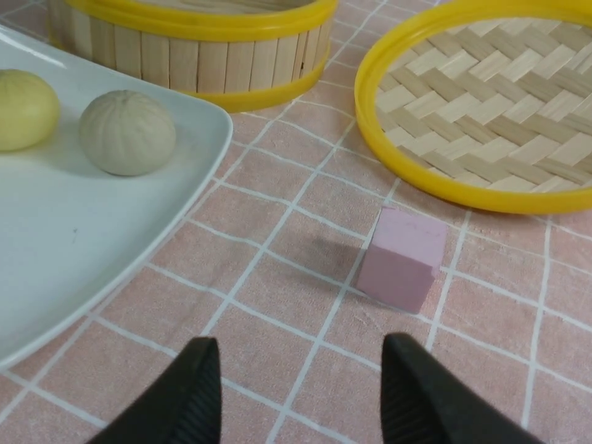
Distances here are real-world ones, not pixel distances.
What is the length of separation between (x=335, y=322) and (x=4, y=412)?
14.8 centimetres

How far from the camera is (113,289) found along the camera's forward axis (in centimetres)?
26.7

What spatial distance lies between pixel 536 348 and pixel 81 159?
0.879ft

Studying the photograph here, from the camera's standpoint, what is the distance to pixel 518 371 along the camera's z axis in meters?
0.270

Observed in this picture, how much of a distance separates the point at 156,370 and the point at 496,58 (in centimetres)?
35.5

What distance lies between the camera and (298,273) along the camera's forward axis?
0.294m

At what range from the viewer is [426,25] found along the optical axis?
1.519ft

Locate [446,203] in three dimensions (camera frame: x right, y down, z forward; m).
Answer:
(0.095, -0.011, 0.358)

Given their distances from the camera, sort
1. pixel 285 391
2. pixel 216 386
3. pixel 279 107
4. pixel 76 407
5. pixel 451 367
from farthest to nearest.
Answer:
pixel 279 107, pixel 451 367, pixel 285 391, pixel 76 407, pixel 216 386

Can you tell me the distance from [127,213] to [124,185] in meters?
0.023

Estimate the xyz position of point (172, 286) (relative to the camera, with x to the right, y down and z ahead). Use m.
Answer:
(-0.061, 0.032, 0.274)

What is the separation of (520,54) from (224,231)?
0.285m

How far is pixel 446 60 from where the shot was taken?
0.451m

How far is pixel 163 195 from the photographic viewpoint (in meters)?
0.311

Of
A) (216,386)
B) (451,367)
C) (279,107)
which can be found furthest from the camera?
(279,107)

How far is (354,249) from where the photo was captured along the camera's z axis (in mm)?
315

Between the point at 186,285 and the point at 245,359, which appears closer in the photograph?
the point at 245,359

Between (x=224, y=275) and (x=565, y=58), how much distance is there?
0.317 m

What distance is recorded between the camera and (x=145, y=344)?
247 millimetres

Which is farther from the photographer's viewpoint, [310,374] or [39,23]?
[39,23]

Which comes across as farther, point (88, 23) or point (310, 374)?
point (88, 23)

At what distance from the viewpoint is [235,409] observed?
0.760 ft

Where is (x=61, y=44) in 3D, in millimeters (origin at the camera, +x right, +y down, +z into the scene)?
(-169, -128, 403)
